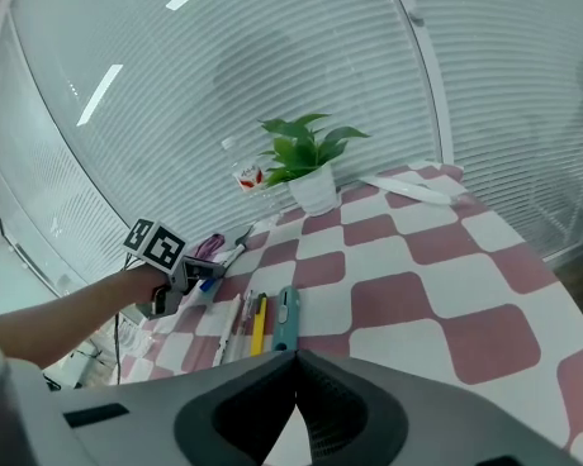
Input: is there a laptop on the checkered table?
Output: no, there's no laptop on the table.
Input: Distance from the yellow pen seen at (256, 324) to the surface at (388, 334)?
Output: About 16.6 centimeters
Input: Say which is nearer to the lens: the yellow pen seen at (256, 324) or the surface at (185, 333).
Output: The yellow pen seen at (256, 324)
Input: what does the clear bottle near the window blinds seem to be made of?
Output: it looks like it's made of clear plastic.
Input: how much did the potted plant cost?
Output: can't tell from the photo.
